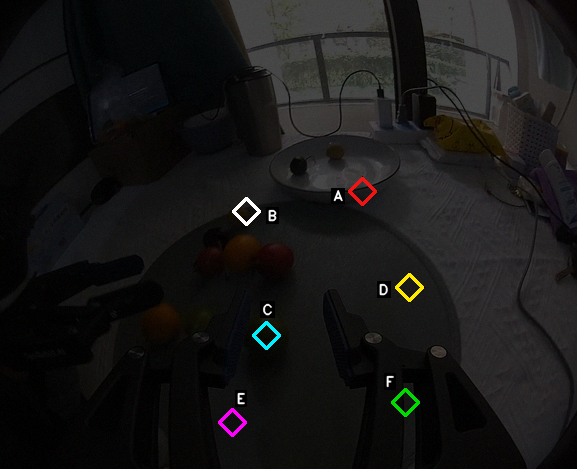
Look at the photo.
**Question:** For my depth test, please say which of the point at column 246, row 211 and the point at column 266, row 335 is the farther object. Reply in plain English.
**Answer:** Of the point at column 246, row 211 and the point at column 266, row 335, the one sitting further away is the point at column 246, row 211.

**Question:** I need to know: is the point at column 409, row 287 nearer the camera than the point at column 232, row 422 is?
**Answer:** no

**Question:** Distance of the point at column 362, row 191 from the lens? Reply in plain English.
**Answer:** The point at column 362, row 191 sits 22.3 cm from the camera.

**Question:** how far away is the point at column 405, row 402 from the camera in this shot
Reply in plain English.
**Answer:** Measured from the camera, the point at column 405, row 402 is 9.8 cm away.

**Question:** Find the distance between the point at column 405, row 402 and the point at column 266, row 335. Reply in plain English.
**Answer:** From the point at column 405, row 402 to the point at column 266, row 335 it is 10.3 cm.

